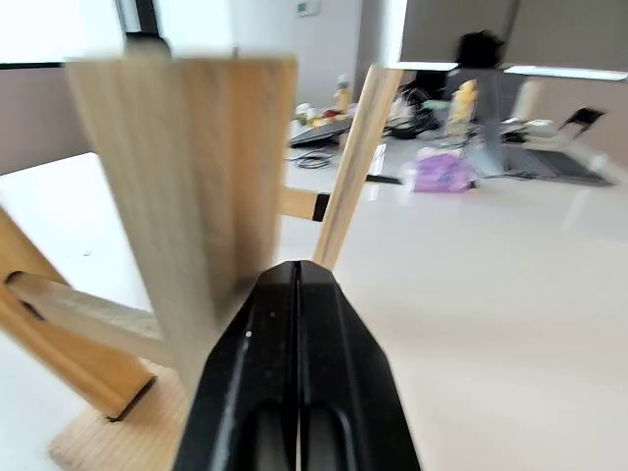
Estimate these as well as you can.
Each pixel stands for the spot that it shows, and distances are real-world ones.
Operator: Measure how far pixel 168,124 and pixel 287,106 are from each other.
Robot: 32 mm.
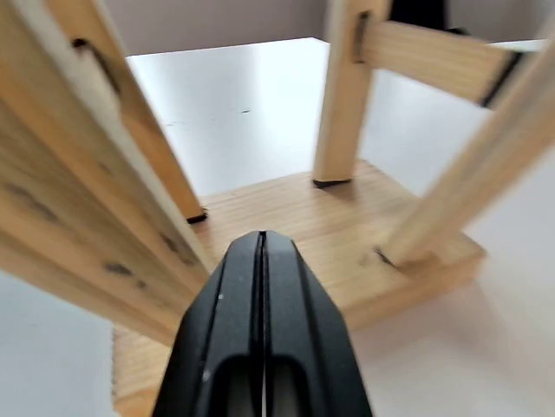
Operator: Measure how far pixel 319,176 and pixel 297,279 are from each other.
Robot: 192 mm.
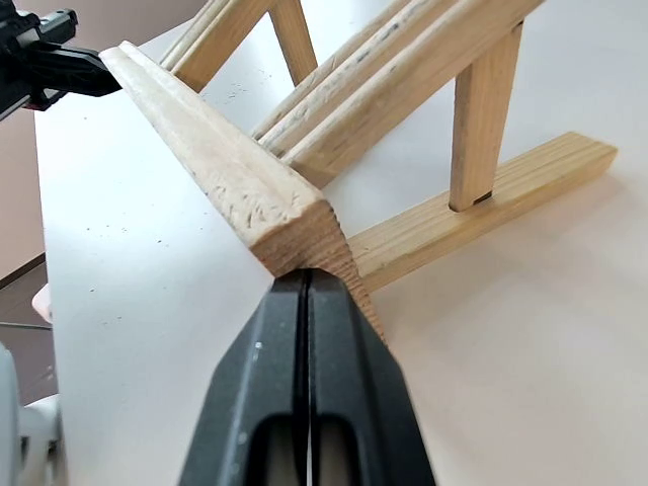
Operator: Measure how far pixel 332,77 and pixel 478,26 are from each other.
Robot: 50 mm.
